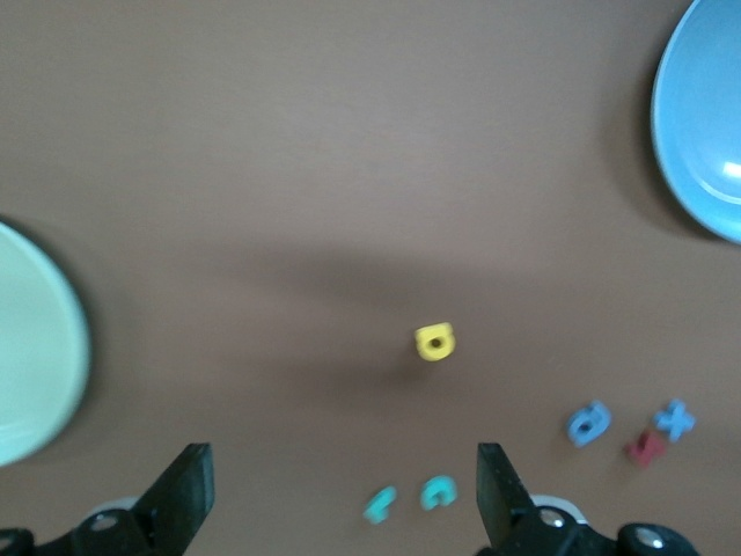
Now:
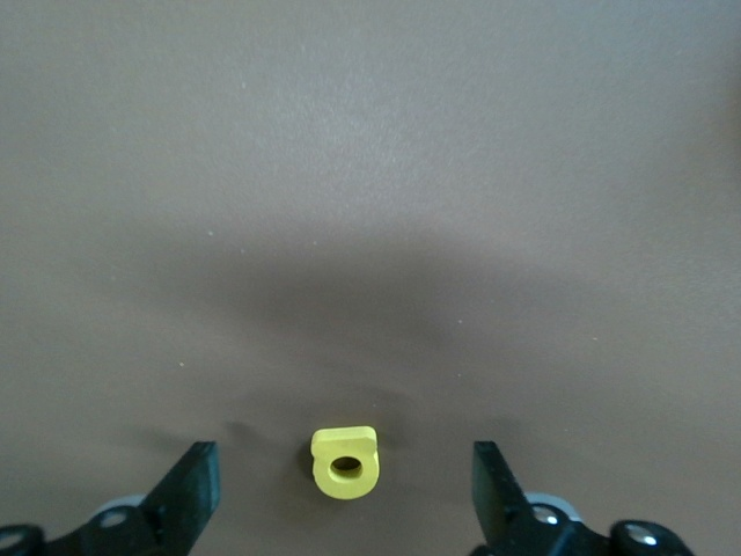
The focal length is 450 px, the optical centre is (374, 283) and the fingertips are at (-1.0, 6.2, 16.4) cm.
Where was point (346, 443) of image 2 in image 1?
[435, 332]
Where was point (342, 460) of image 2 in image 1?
[433, 340]
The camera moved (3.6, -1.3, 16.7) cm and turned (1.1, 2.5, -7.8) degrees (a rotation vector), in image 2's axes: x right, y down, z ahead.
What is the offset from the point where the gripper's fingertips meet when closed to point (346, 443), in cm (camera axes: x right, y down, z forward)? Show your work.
In image 1: (435, 332)
Lens distortion: small
With the camera's turn undone = (435, 332) rotated by (-1.1, -2.5, 7.8) degrees = (408, 347)
Parallax in y = 347 - 443 = -96 px
Pixels from centre = 347 - 283 = 64 px
Depth = (focal length · move down - pixels from centre · move ahead) / parallax = (450 · (-1.3) - 64 · 16.7) / (-96) = (-585 - 1068.8) / (-96) = -1653.8 / (-96) = 17.2 cm
Right of the camera = (x - centre x) · depth / focal length = (346 - 374) · 17.2 / 450 = -1.1 cm
Down from the camera = (y - centre y) · depth / focal length = (443 - 283) · 17.2 / 450 = 6.1 cm
From the fingertips = (right, down, depth) - fingertips = (-1.1, 6.1, 17.2) - (-1.0, 6.2, 16.4) = (-0.1, -0.1, 0.8) cm
Between the fingers? maybe
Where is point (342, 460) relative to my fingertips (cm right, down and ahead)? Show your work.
In image 1: (433, 340)
Lens distortion: small
With the camera's turn undone = (433, 340) rotated by (-1.1, -2.5, 7.8) degrees = (404, 355)
Parallax in y = 355 - 460 = -105 px
Pixels from centre = 355 - 283 = 72 px
Depth = (focal length · move down - pixels from centre · move ahead) / parallax = (450 · (-1.3) - 72 · 16.7) / (-105) = (-585 - 1202.4) / (-105) = -1787.4 / (-105) = 17.0 cm
Right of the camera = (x - centre x) · depth / focal length = (342 - 374) · 17.0 / 450 = -1.2 cm
Down from the camera = (y - centre y) · depth / focal length = (460 - 283) · 17.0 / 450 = 6.7 cm
From the fingertips = (right, down, depth) - fingertips = (-1.2, 6.7, 17.0) - (-1.0, 6.2, 16.4) = (-0.2, 0.5, 0.6) cm
Between the fingers? maybe
